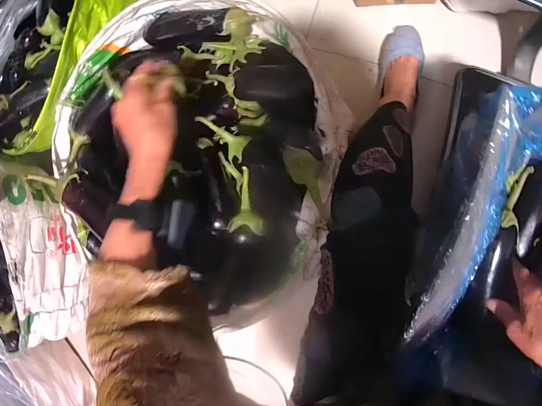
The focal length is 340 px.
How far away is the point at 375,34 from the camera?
642mm

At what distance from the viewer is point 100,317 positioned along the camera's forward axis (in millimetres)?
290

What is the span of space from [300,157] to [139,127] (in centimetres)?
19.2

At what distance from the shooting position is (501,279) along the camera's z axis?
0.354 m

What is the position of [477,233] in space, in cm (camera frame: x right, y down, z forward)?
(21.5, 3.2, 30.1)

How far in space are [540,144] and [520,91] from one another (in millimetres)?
90

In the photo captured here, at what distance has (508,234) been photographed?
0.348 metres

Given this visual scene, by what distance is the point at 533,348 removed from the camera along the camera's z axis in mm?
251

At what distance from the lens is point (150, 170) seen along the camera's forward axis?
14.23 inches

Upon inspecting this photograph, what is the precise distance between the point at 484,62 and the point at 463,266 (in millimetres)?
529

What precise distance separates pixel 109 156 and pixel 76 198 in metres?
0.144

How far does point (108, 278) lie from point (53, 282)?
1.767ft

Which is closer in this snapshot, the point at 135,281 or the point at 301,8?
the point at 135,281

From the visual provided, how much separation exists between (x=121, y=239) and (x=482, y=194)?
36.8 cm

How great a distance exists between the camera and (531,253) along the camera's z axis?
372mm

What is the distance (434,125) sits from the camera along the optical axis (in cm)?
61.9

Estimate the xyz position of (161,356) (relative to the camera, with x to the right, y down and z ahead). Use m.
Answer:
(-0.104, 0.146, 0.284)

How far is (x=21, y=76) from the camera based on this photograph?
2.109 ft

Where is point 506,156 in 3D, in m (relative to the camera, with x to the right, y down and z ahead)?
(0.245, -0.048, 0.284)
